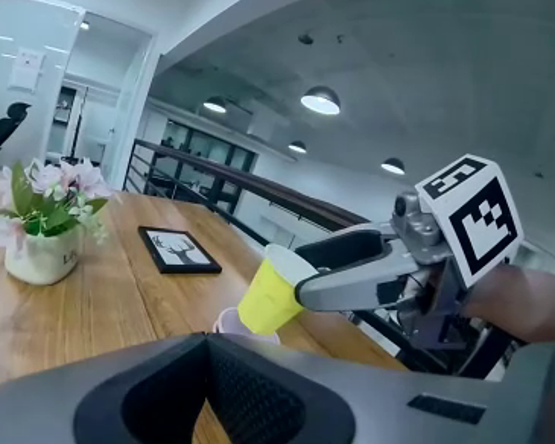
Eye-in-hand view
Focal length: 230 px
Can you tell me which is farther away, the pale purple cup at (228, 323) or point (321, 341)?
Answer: point (321, 341)
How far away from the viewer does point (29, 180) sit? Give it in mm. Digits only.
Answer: 182
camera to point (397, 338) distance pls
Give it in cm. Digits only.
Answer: 60
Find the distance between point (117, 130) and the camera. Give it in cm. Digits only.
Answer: 268
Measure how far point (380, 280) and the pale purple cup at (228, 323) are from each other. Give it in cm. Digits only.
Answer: 17
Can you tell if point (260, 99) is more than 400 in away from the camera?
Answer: no
